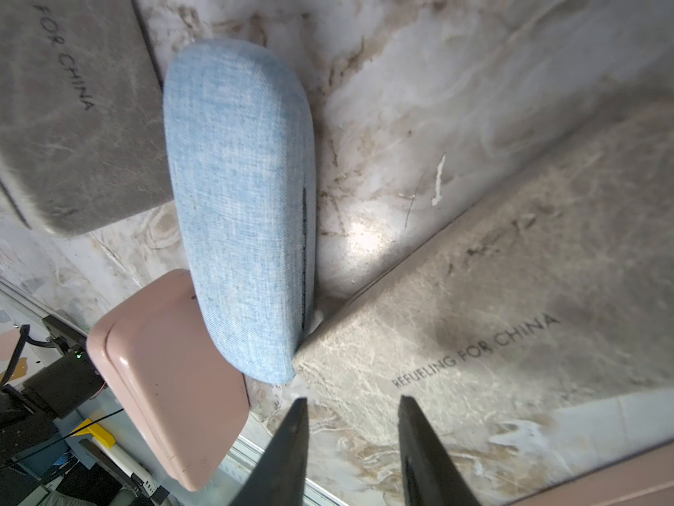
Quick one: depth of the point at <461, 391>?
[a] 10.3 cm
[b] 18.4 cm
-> a
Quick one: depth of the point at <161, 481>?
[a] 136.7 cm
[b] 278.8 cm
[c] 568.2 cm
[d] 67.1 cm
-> d
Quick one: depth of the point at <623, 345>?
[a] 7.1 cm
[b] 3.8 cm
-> a
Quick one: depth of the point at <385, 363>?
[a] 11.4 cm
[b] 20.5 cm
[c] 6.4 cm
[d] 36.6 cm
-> a
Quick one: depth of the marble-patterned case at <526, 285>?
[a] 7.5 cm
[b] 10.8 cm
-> a
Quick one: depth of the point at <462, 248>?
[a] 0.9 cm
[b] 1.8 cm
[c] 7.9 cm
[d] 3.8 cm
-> c
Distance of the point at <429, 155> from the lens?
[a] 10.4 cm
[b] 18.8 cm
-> a
